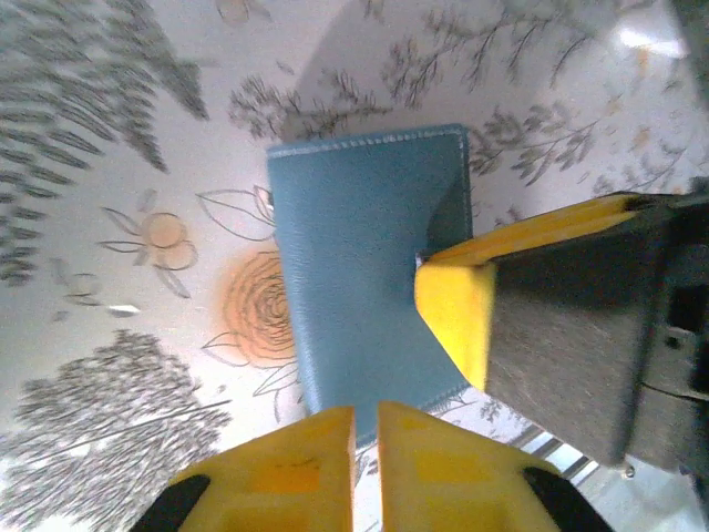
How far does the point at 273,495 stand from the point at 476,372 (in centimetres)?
7.0

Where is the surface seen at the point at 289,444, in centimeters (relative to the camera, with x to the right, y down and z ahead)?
(-1.2, 3.0, 7.3)

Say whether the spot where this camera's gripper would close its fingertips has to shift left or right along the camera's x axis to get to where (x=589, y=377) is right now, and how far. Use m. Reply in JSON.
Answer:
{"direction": "right", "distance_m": 0.052}

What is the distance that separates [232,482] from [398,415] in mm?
34

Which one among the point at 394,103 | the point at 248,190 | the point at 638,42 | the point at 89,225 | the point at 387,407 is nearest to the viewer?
the point at 387,407

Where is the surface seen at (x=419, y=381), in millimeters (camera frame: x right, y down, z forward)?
(23, 43, 163)

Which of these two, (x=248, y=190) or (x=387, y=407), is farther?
(x=248, y=190)

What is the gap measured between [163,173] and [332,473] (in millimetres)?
95

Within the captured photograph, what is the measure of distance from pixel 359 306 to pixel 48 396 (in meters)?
0.09

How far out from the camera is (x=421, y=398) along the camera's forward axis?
165 millimetres

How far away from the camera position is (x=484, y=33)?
0.583 feet

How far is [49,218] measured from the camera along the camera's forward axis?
0.11 m

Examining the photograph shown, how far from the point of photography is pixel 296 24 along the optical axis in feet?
0.44

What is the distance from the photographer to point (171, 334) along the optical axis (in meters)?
0.13

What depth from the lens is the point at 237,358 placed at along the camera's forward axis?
0.458ft

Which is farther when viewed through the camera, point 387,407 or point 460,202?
point 460,202

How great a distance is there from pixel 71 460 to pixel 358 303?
9.3 centimetres

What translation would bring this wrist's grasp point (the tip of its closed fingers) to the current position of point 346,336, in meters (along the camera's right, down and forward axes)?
(-0.006, -0.011, 0.050)

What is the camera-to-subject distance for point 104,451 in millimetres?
122

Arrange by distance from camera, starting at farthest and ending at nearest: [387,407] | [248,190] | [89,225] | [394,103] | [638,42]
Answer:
[638,42]
[394,103]
[248,190]
[89,225]
[387,407]

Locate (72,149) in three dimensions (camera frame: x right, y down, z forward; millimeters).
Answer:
(-72, -30, 108)

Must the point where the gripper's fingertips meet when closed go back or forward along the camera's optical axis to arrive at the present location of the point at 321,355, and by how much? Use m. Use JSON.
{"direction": "forward", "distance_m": 0.046}

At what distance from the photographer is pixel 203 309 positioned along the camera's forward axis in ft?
0.43

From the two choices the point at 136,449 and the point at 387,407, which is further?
the point at 136,449

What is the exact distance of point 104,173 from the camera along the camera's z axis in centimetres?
11.2

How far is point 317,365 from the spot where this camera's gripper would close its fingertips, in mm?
49

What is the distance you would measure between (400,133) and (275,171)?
4.8 cm
